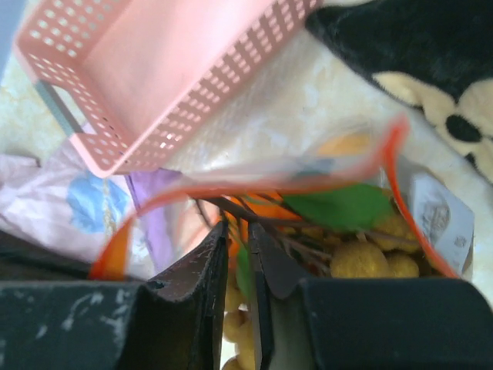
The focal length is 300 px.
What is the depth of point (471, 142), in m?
0.236
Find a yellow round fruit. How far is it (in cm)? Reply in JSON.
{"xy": [357, 260], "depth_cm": 14.8}
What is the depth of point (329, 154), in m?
0.289
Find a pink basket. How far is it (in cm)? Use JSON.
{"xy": [148, 67], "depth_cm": 37.5}
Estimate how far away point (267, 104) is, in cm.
32.9
